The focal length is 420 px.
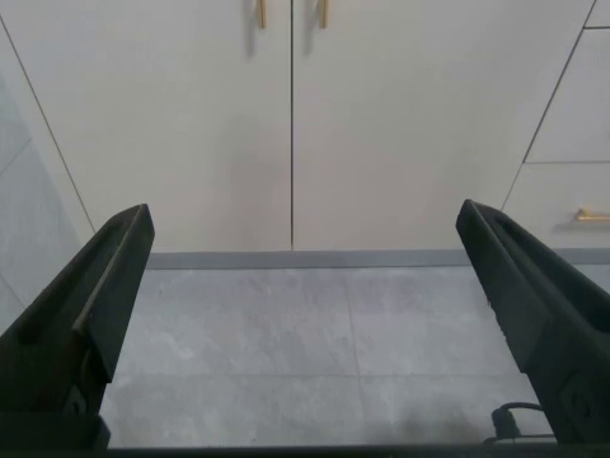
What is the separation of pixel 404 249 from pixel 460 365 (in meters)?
0.251

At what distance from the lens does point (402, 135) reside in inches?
27.27

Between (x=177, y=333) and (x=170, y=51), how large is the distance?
535mm

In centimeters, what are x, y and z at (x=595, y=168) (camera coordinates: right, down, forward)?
(52.0, -10.8, 76.9)

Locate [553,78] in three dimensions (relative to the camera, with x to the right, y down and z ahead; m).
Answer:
(0.372, -0.226, 0.640)

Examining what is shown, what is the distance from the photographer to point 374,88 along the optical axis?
0.631 metres

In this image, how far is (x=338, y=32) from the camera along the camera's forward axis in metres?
0.570

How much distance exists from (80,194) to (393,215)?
1.947 ft

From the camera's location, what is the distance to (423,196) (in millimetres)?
788

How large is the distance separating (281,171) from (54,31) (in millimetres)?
395

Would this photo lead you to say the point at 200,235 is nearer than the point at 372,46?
No

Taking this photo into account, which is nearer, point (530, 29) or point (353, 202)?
point (530, 29)

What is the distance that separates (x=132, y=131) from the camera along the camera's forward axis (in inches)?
25.57

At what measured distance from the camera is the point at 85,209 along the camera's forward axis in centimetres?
75.3

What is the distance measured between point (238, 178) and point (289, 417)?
0.430 metres

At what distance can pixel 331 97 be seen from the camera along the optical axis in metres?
0.635

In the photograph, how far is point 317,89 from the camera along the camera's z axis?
62.5cm

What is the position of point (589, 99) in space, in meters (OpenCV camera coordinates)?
(0.443, -0.202, 0.671)

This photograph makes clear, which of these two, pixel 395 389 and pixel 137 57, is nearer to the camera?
pixel 137 57

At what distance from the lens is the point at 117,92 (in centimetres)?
60.3

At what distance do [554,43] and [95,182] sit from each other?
0.760 meters
